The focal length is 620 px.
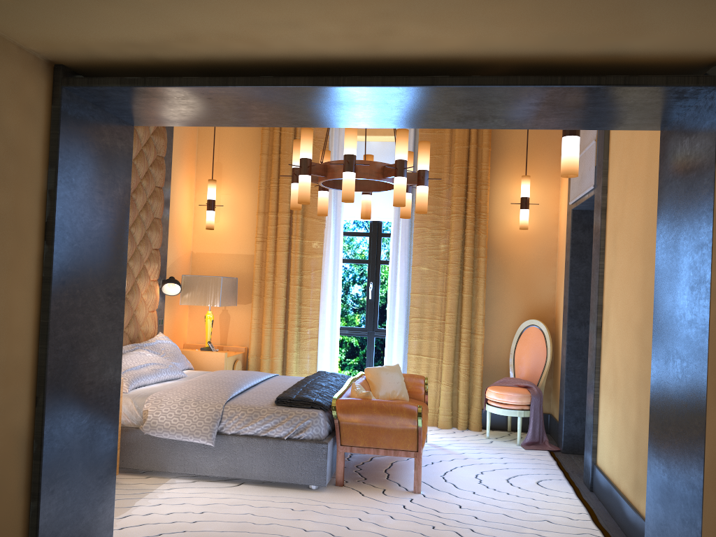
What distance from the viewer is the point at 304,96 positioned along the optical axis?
2.45 metres

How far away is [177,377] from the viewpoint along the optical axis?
5.14m

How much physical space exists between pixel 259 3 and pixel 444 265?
466cm

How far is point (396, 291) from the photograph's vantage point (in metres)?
6.43

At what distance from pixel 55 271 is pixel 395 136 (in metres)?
2.83

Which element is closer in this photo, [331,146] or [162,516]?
[162,516]

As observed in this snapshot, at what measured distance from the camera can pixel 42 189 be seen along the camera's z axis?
2436mm

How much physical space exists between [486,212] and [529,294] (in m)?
0.95

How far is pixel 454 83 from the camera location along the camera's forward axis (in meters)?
2.25

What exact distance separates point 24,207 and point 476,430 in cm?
485

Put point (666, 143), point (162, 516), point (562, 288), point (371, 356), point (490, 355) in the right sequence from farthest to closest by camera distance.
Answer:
point (371, 356)
point (490, 355)
point (562, 288)
point (162, 516)
point (666, 143)

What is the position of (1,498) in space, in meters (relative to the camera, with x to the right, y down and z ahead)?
(-1.31, 0.80, 2.28)

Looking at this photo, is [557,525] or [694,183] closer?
[694,183]

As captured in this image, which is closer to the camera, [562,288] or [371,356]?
[562,288]

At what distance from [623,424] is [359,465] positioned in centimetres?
196

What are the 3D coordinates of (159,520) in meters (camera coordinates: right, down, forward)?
(-1.12, 1.34, 3.49)

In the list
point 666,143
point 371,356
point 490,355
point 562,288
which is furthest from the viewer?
point 371,356

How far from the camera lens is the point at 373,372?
214 inches

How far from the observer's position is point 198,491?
13.1 ft

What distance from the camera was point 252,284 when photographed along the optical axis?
6738 millimetres

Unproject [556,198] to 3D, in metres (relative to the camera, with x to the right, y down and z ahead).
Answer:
(2.02, -0.84, 6.31)

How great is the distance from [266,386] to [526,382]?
2.50m

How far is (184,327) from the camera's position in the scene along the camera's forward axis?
6.76 meters
